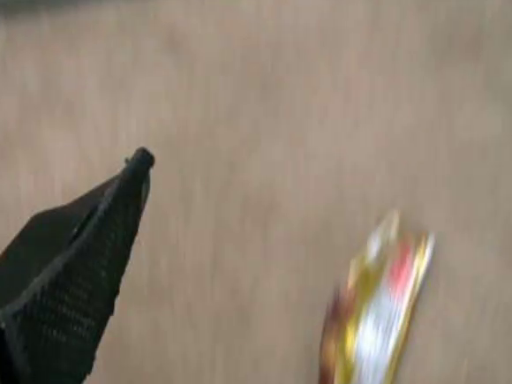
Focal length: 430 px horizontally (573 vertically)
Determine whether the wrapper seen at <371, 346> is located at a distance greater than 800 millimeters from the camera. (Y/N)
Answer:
N
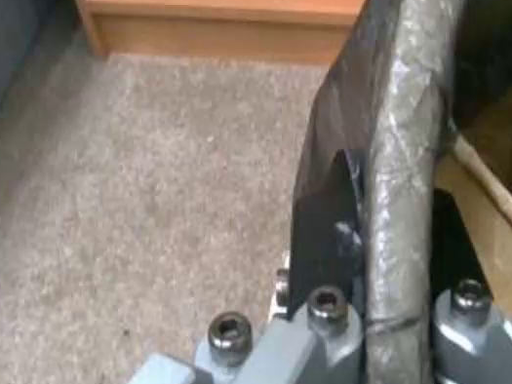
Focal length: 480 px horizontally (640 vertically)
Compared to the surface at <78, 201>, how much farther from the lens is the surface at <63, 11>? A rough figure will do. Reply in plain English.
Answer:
About 181 millimeters further away.
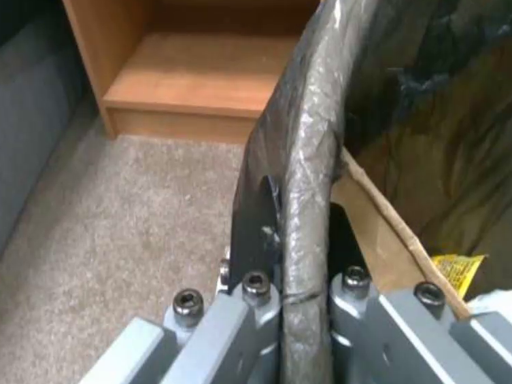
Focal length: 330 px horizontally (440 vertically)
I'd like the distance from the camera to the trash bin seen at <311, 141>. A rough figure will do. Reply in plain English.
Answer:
99 millimeters or so.
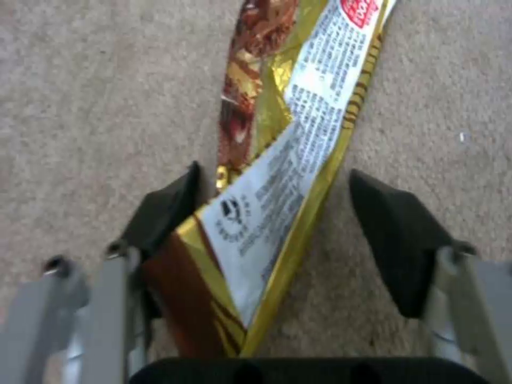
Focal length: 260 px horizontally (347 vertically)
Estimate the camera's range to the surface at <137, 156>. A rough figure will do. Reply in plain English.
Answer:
152 millimeters.
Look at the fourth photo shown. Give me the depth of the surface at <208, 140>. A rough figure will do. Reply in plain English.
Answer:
It's roughly 154 millimeters from the lens.
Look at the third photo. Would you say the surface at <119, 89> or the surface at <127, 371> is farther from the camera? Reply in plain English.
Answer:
Looks like the surface at <119, 89>.
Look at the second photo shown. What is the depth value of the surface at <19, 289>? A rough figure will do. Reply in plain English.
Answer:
463 millimeters or so.
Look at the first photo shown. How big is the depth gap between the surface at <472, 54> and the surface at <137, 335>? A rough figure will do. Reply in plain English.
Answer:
Just about 158 millimeters.
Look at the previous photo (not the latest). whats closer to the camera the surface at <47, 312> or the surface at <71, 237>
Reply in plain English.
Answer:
The surface at <47, 312> is closer.
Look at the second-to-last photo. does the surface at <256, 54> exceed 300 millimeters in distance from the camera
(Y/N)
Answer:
Y
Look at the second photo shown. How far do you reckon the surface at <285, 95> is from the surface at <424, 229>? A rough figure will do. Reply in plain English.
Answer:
Somewhere around 465 millimeters.
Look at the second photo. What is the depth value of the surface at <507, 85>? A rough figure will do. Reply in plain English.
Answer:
The depth is 200 millimeters.
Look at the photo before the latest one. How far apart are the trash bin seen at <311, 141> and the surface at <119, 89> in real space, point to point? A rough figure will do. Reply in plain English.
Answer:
546 millimeters
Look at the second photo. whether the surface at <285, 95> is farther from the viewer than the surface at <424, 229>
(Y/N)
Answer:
Y
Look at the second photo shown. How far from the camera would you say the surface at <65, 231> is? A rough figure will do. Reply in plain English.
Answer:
Looks like 491 millimeters.
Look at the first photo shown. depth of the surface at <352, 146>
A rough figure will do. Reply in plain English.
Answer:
About 445 millimeters.
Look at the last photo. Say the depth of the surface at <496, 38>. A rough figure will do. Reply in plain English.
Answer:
Around 164 millimeters.
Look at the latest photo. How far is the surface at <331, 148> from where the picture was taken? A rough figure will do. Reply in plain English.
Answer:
It's roughly 141 millimeters from the lens.
